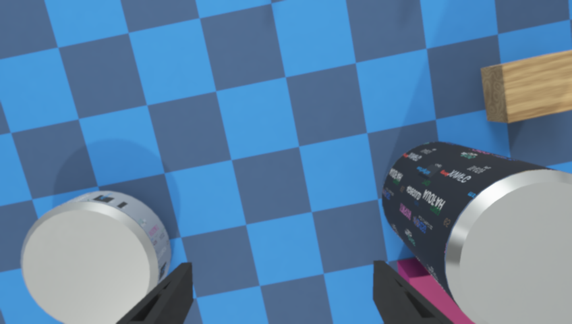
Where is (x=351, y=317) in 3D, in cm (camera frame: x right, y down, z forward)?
(4.8, 11.4, 27.5)

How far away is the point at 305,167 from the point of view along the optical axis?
256 millimetres

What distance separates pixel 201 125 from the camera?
25.1 cm

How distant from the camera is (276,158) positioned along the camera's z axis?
0.255 metres

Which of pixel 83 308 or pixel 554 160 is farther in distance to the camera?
pixel 554 160

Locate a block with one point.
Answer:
(528, 88)

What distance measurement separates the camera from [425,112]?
251 millimetres

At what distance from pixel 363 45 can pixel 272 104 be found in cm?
7.0

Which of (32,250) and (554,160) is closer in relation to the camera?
(32,250)

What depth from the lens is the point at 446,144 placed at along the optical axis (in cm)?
23.3

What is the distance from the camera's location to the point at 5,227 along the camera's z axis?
0.857 feet

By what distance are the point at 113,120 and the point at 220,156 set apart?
0.243 ft

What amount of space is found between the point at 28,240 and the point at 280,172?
0.522ft

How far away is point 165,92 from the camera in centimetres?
24.7

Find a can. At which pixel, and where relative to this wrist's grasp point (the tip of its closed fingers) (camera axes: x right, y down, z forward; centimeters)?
(486, 230), offset (8.1, -2.1, -0.5)

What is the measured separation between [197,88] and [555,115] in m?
0.239

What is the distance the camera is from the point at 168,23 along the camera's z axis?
240mm

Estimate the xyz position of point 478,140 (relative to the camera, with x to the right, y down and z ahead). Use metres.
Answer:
(0.130, -0.014, 0.255)
